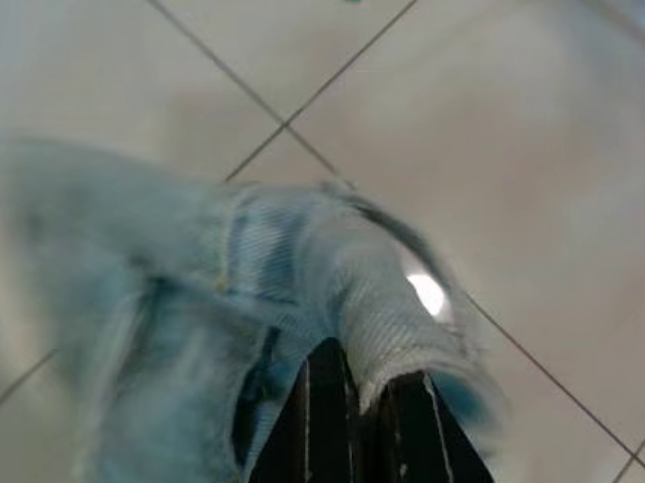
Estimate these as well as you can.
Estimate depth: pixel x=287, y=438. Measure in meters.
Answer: 0.079 meters.
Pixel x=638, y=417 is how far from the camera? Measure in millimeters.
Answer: 759 millimeters.
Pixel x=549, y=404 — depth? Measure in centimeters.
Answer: 75.0 centimeters.
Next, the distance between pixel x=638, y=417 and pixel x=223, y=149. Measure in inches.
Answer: 24.6 inches.
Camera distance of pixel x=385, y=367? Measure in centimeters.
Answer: 8.8 centimeters.
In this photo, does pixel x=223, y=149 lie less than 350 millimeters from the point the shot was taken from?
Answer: No.
